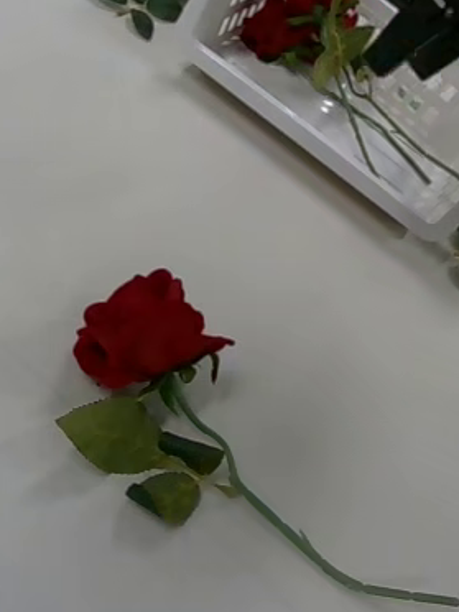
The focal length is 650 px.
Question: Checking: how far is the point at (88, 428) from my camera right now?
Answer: 38.7 cm

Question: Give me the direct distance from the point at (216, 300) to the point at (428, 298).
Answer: 24.6 cm

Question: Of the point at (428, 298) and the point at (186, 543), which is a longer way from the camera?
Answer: The point at (428, 298)

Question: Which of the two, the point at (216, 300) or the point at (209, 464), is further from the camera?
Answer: The point at (216, 300)

